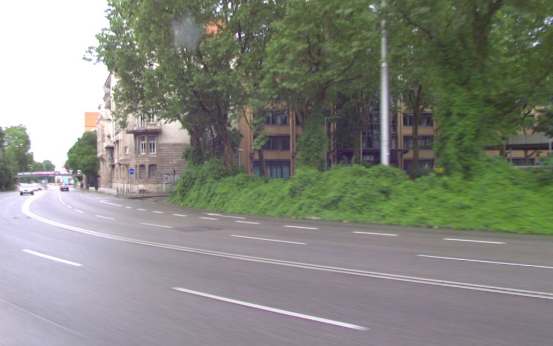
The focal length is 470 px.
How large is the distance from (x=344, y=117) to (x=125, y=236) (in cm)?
4655

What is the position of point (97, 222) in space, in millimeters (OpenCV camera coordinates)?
(-7824, 2114, 19584)

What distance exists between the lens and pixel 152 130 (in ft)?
185

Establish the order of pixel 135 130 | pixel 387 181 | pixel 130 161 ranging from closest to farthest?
pixel 387 181
pixel 135 130
pixel 130 161

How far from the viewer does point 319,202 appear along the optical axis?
23.0 meters

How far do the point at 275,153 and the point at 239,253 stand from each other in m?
51.6

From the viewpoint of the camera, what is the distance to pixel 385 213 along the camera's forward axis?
20.0m

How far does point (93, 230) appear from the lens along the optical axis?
16112mm

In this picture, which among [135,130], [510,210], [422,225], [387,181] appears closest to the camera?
[510,210]

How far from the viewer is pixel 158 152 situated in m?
56.5

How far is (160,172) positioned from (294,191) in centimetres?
3590

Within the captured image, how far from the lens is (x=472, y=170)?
2169 centimetres

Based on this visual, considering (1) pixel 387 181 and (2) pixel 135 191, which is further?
(2) pixel 135 191

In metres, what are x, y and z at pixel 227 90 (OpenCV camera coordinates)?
(-3.07, -4.94, 28.89)

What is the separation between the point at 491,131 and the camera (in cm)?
2149

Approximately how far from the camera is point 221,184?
98.9 feet

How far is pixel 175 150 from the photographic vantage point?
57.3 metres

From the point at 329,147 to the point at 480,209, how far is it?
34.4ft

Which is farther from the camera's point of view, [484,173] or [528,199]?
[484,173]

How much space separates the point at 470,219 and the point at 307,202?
25.1 feet

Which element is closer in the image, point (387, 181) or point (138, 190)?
point (387, 181)

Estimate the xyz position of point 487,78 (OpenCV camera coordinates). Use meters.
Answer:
(8.98, -3.98, 21.51)

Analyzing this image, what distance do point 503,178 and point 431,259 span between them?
11.0m
